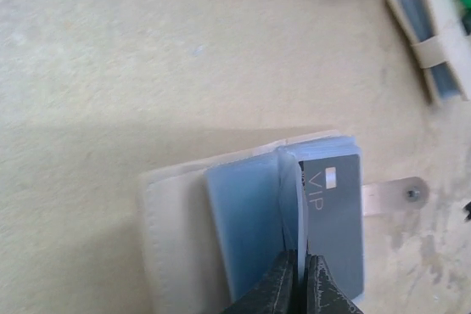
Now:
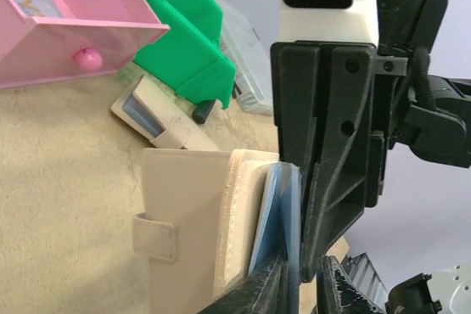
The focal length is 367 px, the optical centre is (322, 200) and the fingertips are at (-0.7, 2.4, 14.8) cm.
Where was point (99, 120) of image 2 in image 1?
[372, 6]
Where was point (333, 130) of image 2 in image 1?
out of view
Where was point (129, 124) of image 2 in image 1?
[398, 18]
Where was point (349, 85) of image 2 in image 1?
out of view
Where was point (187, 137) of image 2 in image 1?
[452, 51]
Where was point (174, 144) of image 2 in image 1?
[435, 56]
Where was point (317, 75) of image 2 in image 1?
out of view
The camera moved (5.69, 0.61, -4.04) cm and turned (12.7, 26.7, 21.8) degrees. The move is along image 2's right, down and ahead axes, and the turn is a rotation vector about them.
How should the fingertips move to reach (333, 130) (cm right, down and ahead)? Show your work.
Match in image 1: out of view, so can't triangulate
Depth ≈ 19.2 cm
Right of the camera = (x − centre x) × depth ÷ focal length = (333 − 322) × 19.2 ÷ 367 = 0.6 cm
Down from the camera = (y − centre y) × depth ÷ focal length = (130 − 200) × 19.2 ÷ 367 = -3.7 cm
From the fingertips = (right, down, depth) − fingertips = (0.6, -3.7, 19.2) − (-0.7, 2.4, 14.8) = (1.3, -6.1, 4.4) cm
Between the fingers? no
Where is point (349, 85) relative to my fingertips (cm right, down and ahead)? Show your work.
Match in image 1: out of view, so can't triangulate
Depth ≈ 18.9 cm
Right of the camera = (x − centre x) × depth ÷ focal length = (349 − 322) × 18.9 ÷ 367 = 1.4 cm
Down from the camera = (y − centre y) × depth ÷ focal length = (85 − 200) × 18.9 ÷ 367 = -5.9 cm
From the fingertips = (right, down, depth) − fingertips = (1.4, -5.9, 18.9) − (-0.7, 2.4, 14.8) = (2.1, -8.3, 4.1) cm
Between the fingers? no
